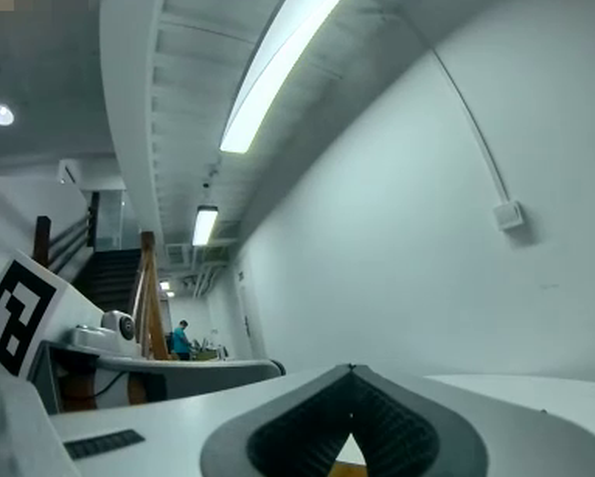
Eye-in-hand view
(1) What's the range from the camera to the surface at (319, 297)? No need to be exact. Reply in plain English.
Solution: The depth of the surface at (319, 297) is 1.7 m.
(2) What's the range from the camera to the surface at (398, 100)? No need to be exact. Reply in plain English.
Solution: The depth of the surface at (398, 100) is 1.0 m.
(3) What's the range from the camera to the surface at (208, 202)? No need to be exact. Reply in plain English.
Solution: The depth of the surface at (208, 202) is 3.0 m.
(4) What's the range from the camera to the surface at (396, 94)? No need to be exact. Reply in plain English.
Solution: The depth of the surface at (396, 94) is 1.0 m.
